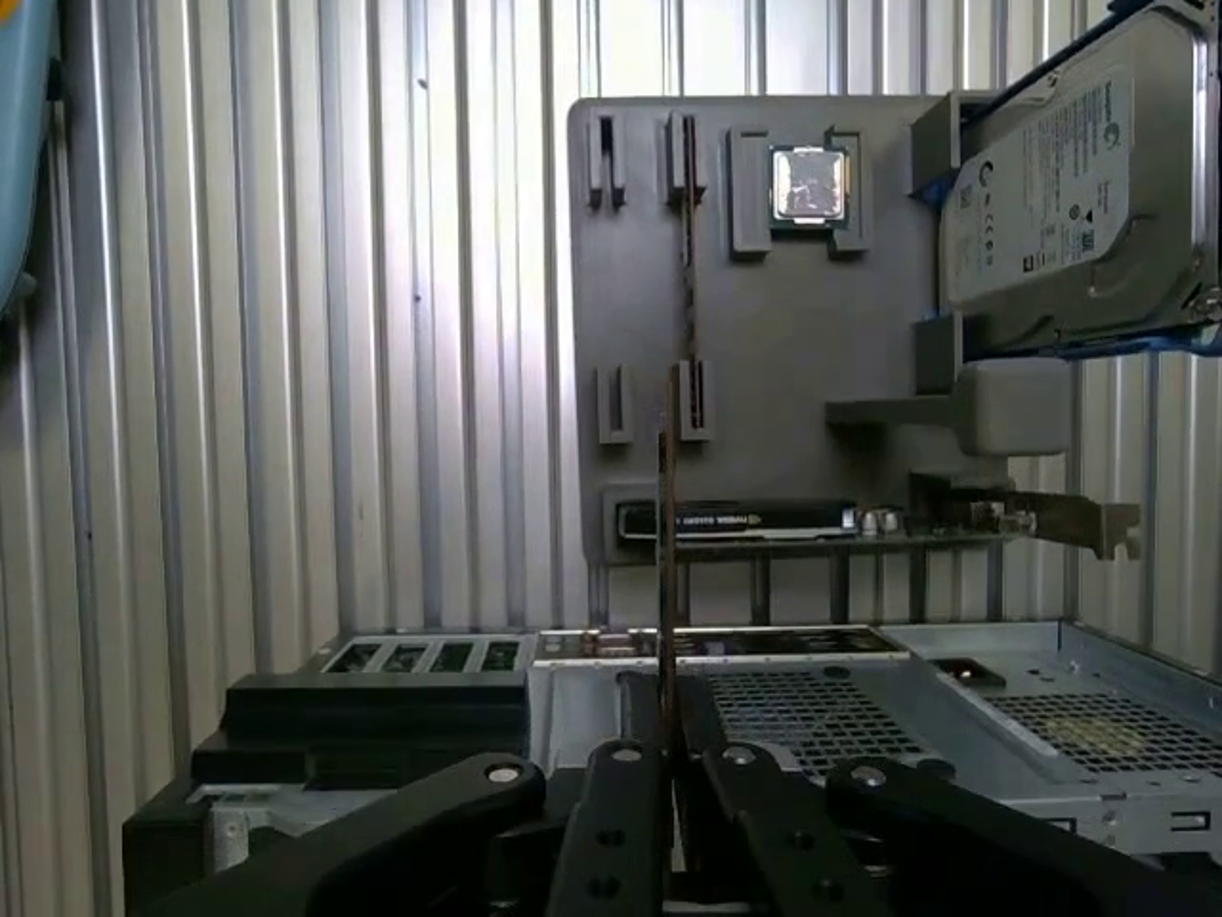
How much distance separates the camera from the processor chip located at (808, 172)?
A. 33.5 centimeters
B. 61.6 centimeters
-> A
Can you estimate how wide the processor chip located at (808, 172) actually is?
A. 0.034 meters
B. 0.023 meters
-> A
